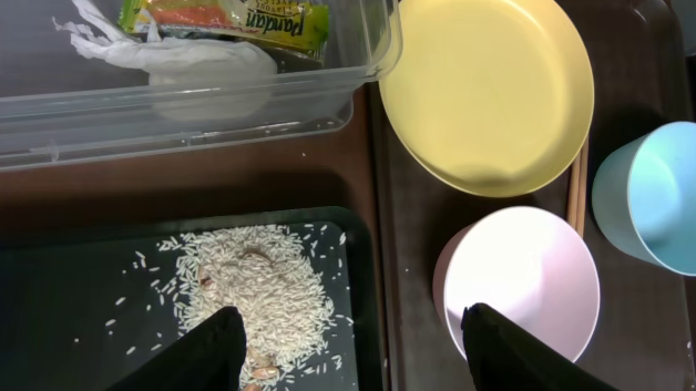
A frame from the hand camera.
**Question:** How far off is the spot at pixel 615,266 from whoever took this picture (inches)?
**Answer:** The camera is 12.2 inches from the spot at pixel 615,266.

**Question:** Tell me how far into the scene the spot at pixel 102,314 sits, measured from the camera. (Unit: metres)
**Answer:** The camera is 0.234 metres from the spot at pixel 102,314.

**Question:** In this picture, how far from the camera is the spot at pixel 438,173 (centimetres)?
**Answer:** About 28.2 centimetres from the camera.

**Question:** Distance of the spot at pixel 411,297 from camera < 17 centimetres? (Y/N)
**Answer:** N

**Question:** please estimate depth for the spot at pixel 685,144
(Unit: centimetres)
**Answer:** Roughly 29.2 centimetres from the viewpoint.

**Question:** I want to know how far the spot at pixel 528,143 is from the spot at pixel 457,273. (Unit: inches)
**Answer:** Roughly 4.9 inches.

